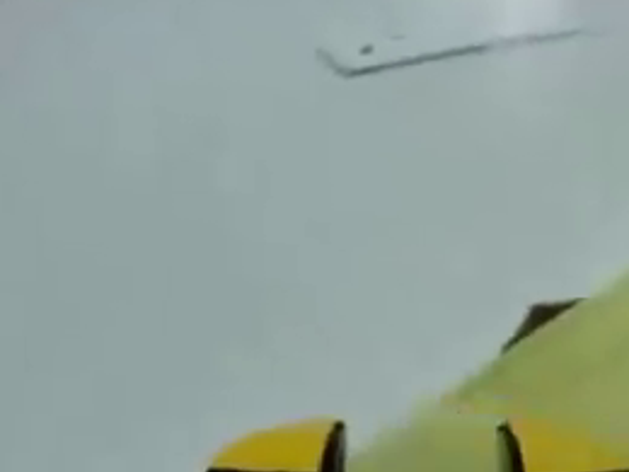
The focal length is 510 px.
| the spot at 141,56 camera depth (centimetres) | 42.5 |
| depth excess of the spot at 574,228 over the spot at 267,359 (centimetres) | 3.3 |
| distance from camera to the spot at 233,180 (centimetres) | 28.8 |
